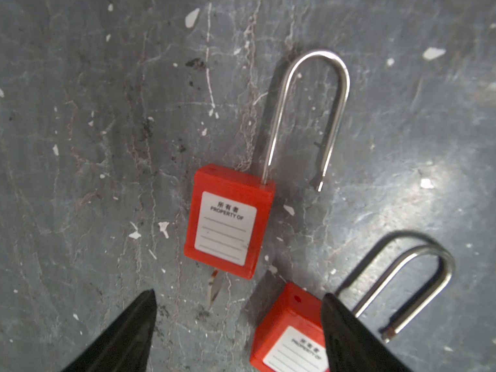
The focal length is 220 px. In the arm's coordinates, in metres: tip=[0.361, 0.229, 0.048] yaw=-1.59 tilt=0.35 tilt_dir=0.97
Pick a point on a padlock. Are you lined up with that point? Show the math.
Padlock: pixel (233, 196)
Spot straight below the gripper: (245, 275)
Gap right in the image ≈ -0.006 m
Gap up in the image ≈ 0.039 m
Image right, in the arm's axes = (cos(yaw), sin(yaw)) = (cos(-1.59), sin(-1.59)) = (-0.019, -1.000)
Image up, in the arm's axes = (-sin(yaw), cos(yaw)) = (1.000, -0.019)
Move = gap right * image right + gap up * image up = -0.006 * (-0.019, -1.000) + 0.039 * (1.000, -0.019) = (0.039, 0.005) m
Goal = tip + move = (0.361, 0.229) + (0.039, 0.005) = (0.400, 0.234) m
Length of the move = sqrt(0.039^2 + 0.005^2) = 0.039 m
Lined up (within 0.02 m)? 0.039 >= 0.02, so no
